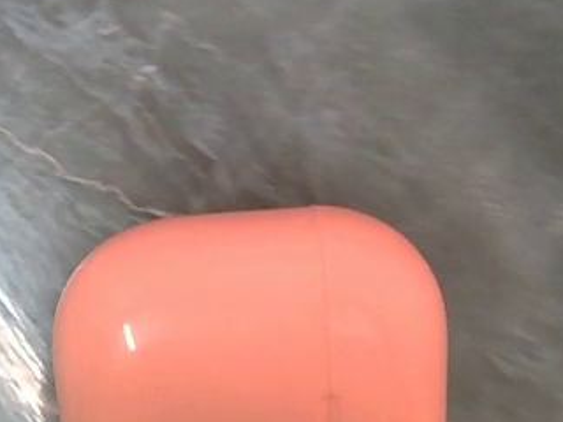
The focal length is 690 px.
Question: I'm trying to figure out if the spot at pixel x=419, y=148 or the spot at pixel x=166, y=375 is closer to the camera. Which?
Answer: The spot at pixel x=166, y=375

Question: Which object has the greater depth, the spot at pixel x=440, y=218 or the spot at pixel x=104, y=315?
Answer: The spot at pixel x=440, y=218

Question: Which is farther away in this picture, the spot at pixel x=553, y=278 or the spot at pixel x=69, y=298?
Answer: The spot at pixel x=553, y=278

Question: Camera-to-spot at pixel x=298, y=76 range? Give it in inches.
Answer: ~4.1 inches

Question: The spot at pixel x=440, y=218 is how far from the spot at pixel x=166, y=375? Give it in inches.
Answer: ~2.2 inches

